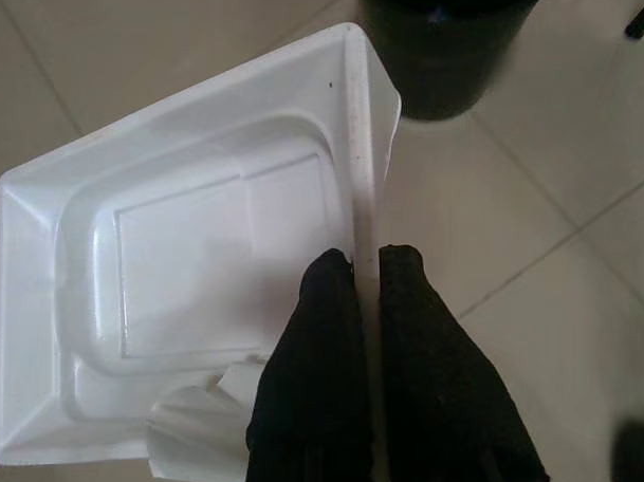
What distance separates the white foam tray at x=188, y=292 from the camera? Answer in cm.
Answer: 17.0 cm
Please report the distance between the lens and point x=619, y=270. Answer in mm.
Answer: 626 mm
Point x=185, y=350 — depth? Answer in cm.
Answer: 16.9 cm
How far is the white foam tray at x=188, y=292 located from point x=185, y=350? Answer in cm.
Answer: 2.3 cm
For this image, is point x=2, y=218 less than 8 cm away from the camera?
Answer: nope
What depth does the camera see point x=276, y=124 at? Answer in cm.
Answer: 13.8 cm
